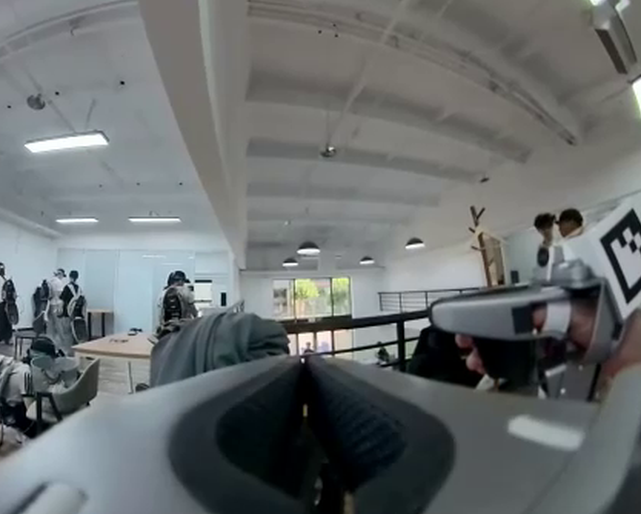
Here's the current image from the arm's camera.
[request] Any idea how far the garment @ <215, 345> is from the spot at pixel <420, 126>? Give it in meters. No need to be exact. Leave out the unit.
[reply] 3.92
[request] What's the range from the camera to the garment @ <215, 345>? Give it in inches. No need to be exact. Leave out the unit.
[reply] 13
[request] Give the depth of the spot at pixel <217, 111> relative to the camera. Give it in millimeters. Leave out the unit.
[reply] 1126
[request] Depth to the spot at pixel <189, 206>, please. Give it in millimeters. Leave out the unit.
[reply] 5453
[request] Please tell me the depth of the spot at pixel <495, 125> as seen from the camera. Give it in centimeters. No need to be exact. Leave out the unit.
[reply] 325
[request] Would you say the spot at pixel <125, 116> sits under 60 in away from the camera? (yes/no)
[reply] no
